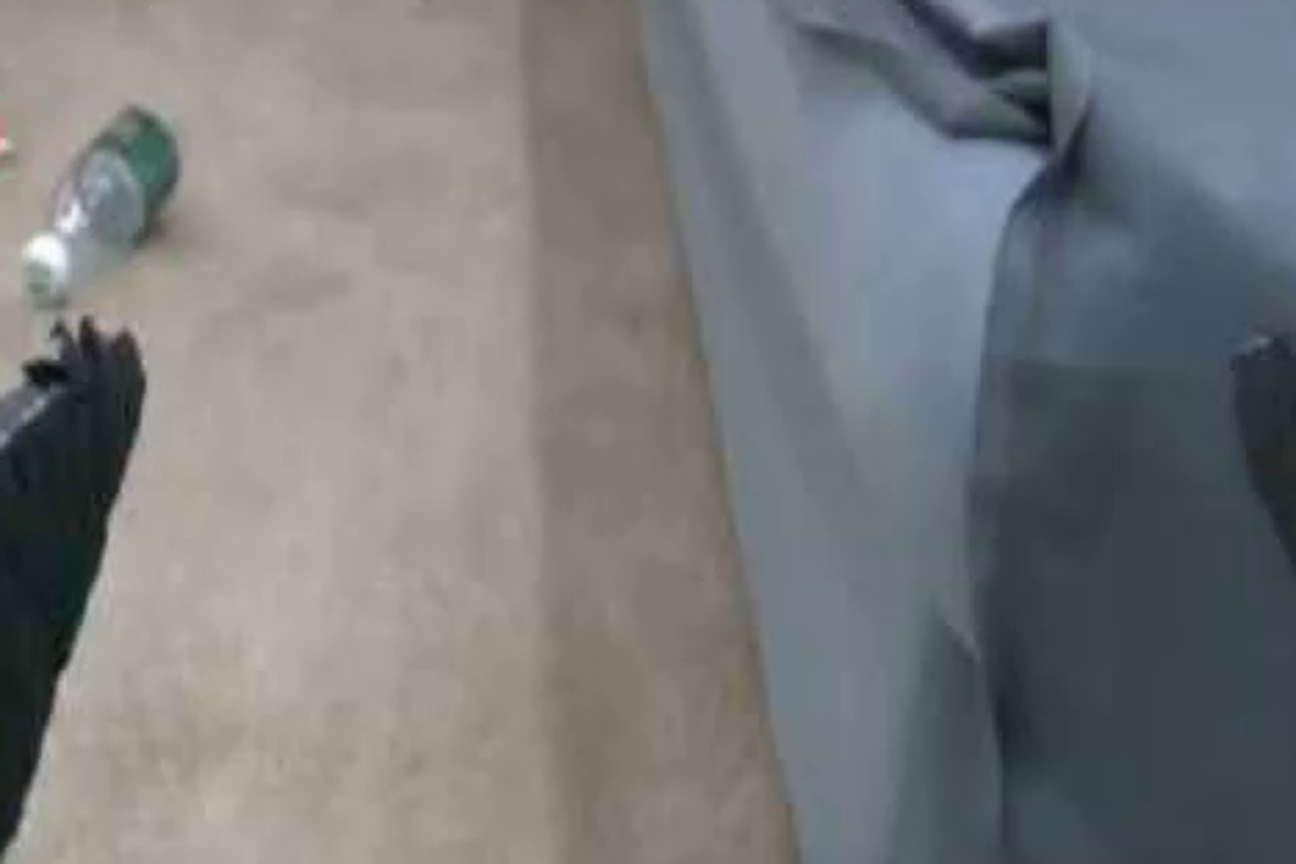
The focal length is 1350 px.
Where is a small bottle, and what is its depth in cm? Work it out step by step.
Position in the image: (114, 192)
Edges: (29, 289), (171, 129)
Span in pixels = √((171 − 29)² + (289 − 129)²) = 214 px
Physical span ≈ 14.7 cm
Distance from the camera = focal length × physical span / span in pixels = 1350 × 14.7 / 214 = 92.7 cm
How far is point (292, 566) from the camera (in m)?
0.759
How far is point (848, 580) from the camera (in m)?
0.531
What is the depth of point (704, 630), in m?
0.748
